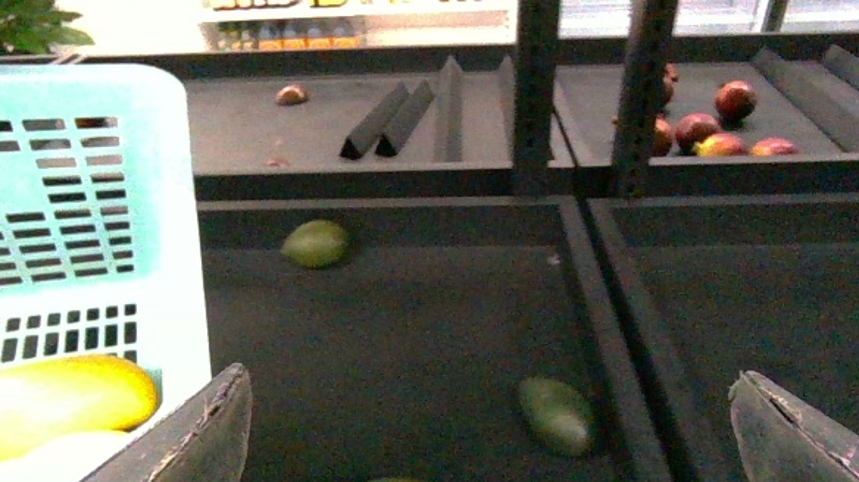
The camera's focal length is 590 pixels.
1. Looking down the gripper's axis, how far ahead of the tips is the basket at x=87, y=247? Tell me briefly.
About 31.0 cm along the axis.
2. Check whether the basket lies right of the TCP. (yes/no)
No.
